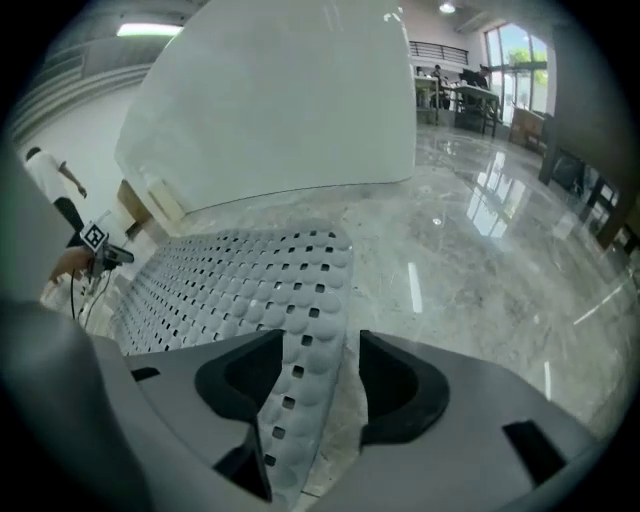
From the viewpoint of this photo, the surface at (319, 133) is 10.8 inches away.
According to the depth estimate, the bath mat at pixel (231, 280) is 8.1 inches from the camera.
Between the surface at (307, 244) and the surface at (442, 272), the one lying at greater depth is the surface at (307, 244).
